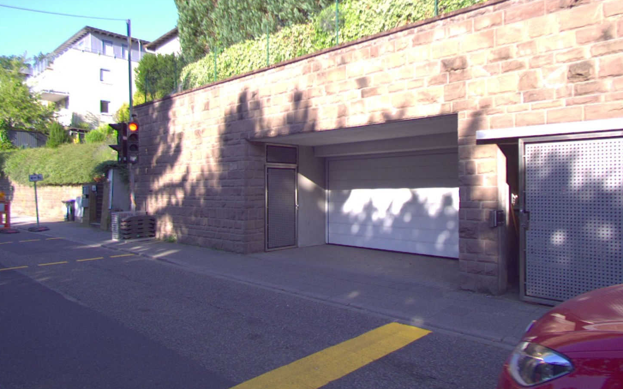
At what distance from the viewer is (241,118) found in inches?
373

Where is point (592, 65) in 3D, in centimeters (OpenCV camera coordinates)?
(321, -143, 468)

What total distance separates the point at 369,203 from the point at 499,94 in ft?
16.3

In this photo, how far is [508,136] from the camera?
540 cm

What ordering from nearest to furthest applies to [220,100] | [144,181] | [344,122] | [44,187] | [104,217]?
[344,122]
[220,100]
[144,181]
[104,217]
[44,187]

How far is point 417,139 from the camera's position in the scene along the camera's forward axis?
8588 millimetres

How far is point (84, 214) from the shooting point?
16.4 meters

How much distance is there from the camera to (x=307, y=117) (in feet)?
26.2

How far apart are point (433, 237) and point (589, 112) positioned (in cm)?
455

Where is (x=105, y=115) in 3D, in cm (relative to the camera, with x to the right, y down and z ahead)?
(-1887, -707, 4015)

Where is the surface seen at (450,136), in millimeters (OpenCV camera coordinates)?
(2694, -1089, 8093)

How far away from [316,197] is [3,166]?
23.3 meters

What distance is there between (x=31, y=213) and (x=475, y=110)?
80.5 feet

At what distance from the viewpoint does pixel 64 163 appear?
64.3 feet

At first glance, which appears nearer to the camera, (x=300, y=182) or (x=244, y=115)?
(x=244, y=115)

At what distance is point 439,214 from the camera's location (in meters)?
8.75

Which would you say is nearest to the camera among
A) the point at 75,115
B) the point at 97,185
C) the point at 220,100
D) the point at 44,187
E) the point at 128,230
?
the point at 220,100

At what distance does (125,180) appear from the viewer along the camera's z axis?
49.6ft

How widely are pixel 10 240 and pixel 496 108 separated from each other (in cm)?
1361

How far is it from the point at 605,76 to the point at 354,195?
635cm

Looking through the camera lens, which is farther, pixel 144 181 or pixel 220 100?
pixel 144 181

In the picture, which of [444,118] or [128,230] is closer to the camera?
[444,118]

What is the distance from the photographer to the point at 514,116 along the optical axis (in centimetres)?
533
